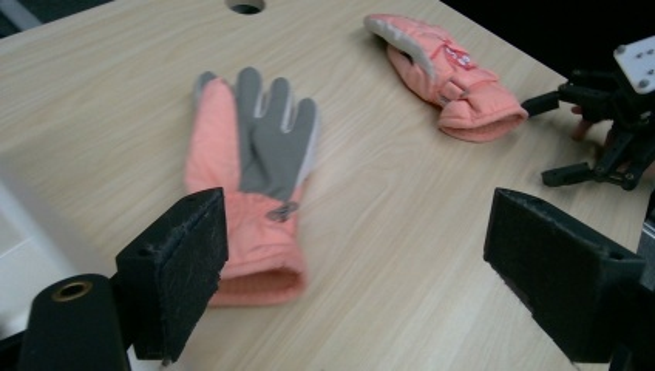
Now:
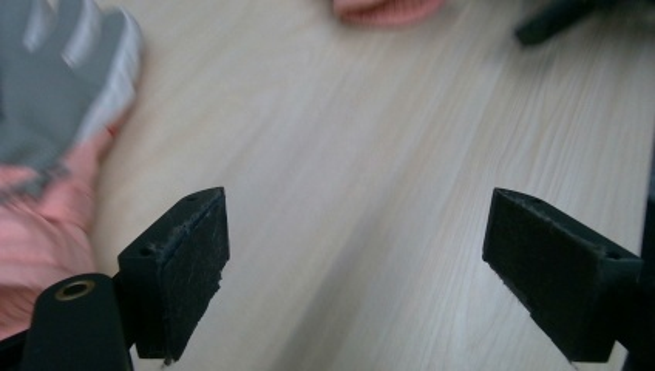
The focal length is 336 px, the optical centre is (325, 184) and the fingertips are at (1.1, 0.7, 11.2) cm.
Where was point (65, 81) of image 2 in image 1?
[285, 144]
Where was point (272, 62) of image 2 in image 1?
[395, 150]
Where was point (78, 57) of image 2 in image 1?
[286, 126]
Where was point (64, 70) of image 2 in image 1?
[282, 135]
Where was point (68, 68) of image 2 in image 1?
[283, 134]
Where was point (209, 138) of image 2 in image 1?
[355, 196]
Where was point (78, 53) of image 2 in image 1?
[286, 123]
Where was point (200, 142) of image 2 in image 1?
[349, 198]
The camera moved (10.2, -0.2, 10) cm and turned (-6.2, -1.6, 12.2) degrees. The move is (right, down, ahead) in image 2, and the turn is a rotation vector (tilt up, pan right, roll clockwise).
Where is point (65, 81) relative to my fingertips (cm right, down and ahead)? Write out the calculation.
Same point in image 1: (285, 144)
Lens distortion: small
Without the rotation = (285, 144) rotated by (6.2, 1.6, -12.2) degrees = (282, 116)
Parallax in x = 282 - 65 = 217 px
Pixels from centre = 282 - 325 = -43 px
Depth = (focal length * move right - pixels from centre * move ahead) / parallax = (336 * 10.2 - (-43) * 10) / 217 = (3427.2 - (-430)) / 217 = 3857.2 / 217 = 17.8 cm
Right of the camera ~ -14.0 cm
Down from the camera ~ -5.6 cm
Offset = (right, down, depth) - fingertips = (-14.0, -5.6, 17.8) - (1.1, 0.7, 11.2) = (-15.1, -6.3, 6.6) cm
Between the fingers? no
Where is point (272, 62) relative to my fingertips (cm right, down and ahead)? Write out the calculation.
Same point in image 1: (395, 150)
Lens distortion: small
Without the rotation = (395, 150) rotated by (6.2, 1.6, -12.2) degrees = (393, 97)
Parallax in x = 393 - 272 = 121 px
Pixels from centre = 393 - 325 = 68 px
Depth = (focal length * move right - pixels from centre * move ahead) / parallax = (336 * 10.2 - 68 * 10) / 121 = (3427.2 - 680) / 121 = 2747.2 / 121 = 22.7 cm
Right of the camera = (x - centre x) * depth / focal length = (272 - 325) * 22.7 / 336 = -3.6 cm
Down from the camera = (y - centre y) * depth / focal length = (62 - 184) * 22.7 / 336 = -8.2 cm
Offset = (right, down, depth) - fingertips = (-3.6, -8.2, 22.7) - (1.1, 0.7, 11.2) = (-4.7, -8.9, 11.5) cm
Between the fingers? no
